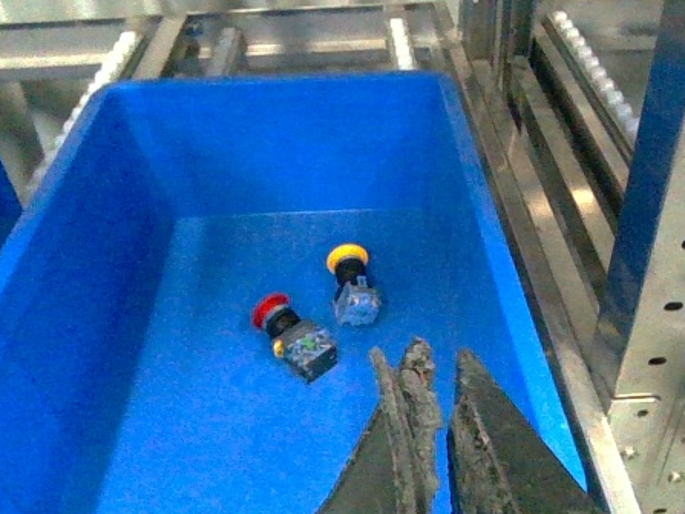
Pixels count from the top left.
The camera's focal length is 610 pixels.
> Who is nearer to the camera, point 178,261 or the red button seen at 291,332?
The red button seen at 291,332, I think.
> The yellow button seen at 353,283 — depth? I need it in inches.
22.4 inches or so.
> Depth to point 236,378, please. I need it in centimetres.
The camera is 53.7 centimetres from point 236,378.
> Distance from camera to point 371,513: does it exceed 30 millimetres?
yes
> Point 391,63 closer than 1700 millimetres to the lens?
yes
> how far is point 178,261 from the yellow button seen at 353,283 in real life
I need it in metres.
Around 0.206 metres.
